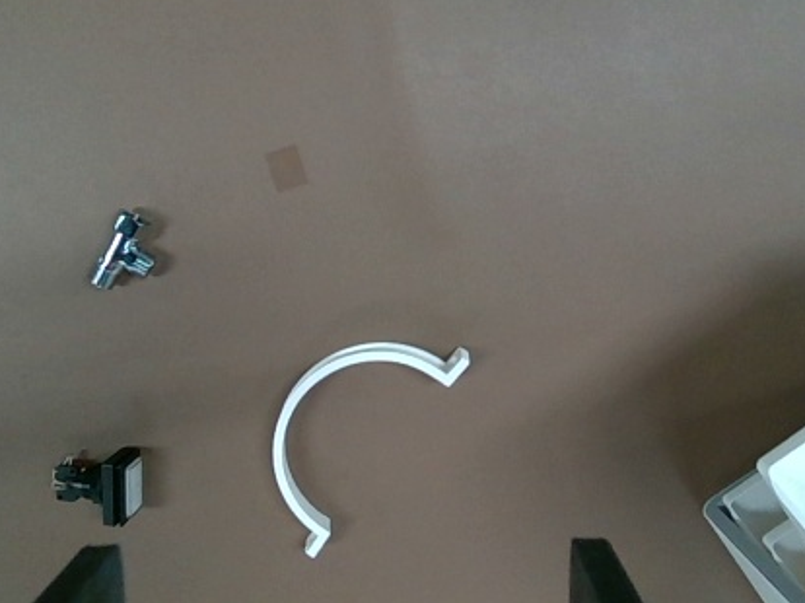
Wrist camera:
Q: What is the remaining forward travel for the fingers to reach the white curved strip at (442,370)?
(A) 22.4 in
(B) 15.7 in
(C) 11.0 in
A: B
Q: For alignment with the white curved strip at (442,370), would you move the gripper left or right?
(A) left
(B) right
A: B
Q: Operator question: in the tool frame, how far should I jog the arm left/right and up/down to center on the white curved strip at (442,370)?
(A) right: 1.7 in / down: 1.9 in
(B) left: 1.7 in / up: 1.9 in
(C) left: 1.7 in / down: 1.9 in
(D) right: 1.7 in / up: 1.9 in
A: A
